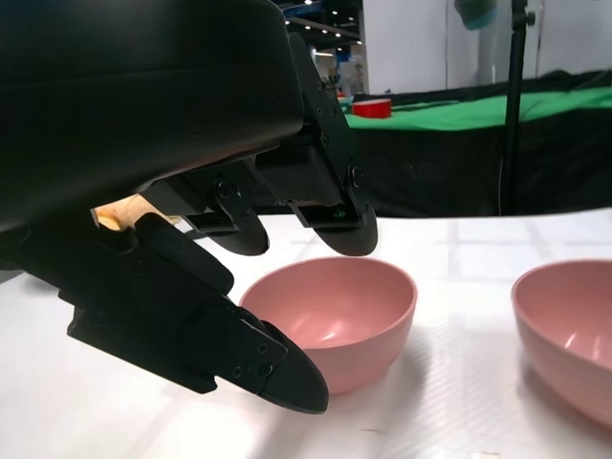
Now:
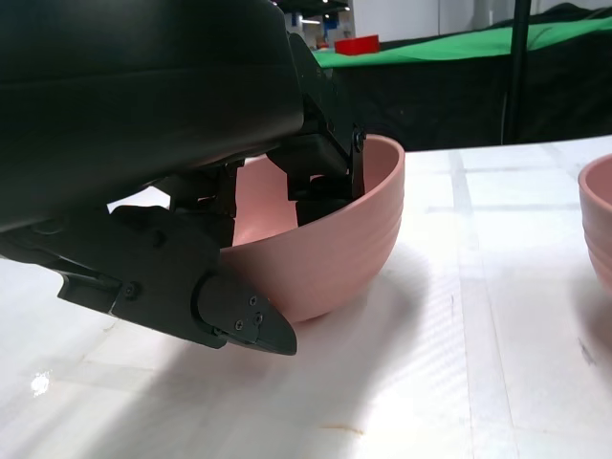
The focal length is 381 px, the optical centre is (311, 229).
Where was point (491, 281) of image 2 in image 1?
[469, 341]
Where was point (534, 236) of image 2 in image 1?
[503, 306]
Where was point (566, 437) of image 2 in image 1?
[498, 442]
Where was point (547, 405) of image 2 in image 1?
[491, 424]
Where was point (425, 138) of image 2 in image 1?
[431, 191]
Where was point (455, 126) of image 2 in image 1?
[458, 183]
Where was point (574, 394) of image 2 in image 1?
[508, 418]
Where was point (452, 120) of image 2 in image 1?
[455, 177]
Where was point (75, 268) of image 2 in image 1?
on the gripper
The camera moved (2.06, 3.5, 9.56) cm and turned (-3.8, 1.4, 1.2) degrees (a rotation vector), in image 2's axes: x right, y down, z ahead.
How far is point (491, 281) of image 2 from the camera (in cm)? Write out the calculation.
Match in image 1: (469, 341)
Lens distortion: small
Corrected for the turn = (469, 341) rotated by (3.8, -1.4, -1.2) degrees = (458, 310)
Shift in x = 458 - 491 = -33 px
Pixels from centre = 458 - 311 = 147 px
Depth = (focal length · move right - pixels from centre · move ahead) / shift = (381 · 2.06 - 147 · 9.56) / (-33) = (784.86 - 1405.32) / (-33) = -620.46 / (-33) = 18.8 cm
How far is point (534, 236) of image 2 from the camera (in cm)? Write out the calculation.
Match in image 1: (503, 306)
Lens distortion: small
Corrected for the turn = (503, 306) rotated by (3.8, -1.4, -1.2) degrees = (491, 275)
Shift in x = 491 - 534 = -43 px
Pixels from centre = 491 - 311 = 180 px
Depth = (focal length · move right - pixels from centre · move ahead) / shift = (381 · 2.06 - 180 · 9.56) / (-43) = (784.86 - 1720.8) / (-43) = -935.94 / (-43) = 21.8 cm
